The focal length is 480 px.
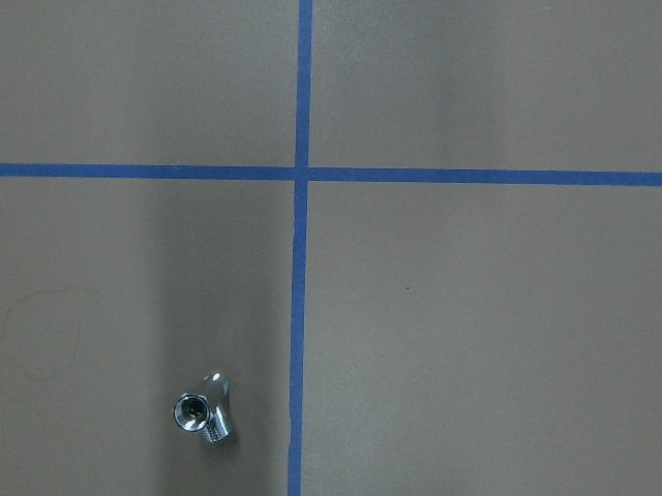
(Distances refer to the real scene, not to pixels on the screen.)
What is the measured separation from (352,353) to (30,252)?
26.1 cm

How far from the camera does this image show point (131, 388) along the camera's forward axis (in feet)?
1.209

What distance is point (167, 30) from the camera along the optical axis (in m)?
0.362

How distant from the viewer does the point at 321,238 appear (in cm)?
36.2

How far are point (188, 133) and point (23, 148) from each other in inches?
5.12

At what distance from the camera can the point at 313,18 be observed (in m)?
0.358

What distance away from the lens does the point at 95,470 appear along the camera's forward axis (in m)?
0.371

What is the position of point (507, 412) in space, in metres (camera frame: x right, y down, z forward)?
(0.133, 0.126, 0.359)

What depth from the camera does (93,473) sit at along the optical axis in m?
0.371

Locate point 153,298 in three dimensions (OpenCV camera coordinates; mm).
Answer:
(-137, 40, 367)

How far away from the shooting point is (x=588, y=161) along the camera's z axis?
0.354 meters

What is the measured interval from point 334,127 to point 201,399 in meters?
0.214

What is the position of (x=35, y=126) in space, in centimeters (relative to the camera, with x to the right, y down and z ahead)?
(-22.8, -9.3, 36.7)

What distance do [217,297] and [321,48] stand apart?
0.204 m

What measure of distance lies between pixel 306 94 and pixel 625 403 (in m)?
0.333

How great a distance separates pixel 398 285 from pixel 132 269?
0.204m

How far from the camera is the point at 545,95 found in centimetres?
35.4

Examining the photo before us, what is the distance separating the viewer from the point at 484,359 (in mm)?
359
